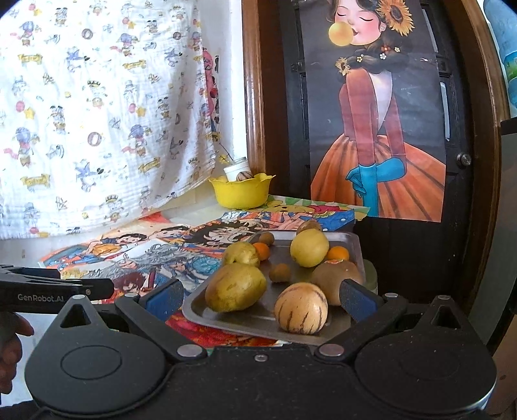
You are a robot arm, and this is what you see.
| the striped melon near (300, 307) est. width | 51 mm. |
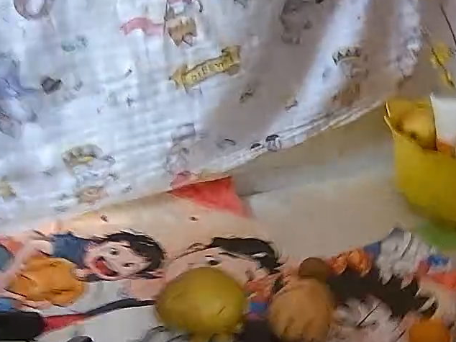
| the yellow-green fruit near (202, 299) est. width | 67 mm. |
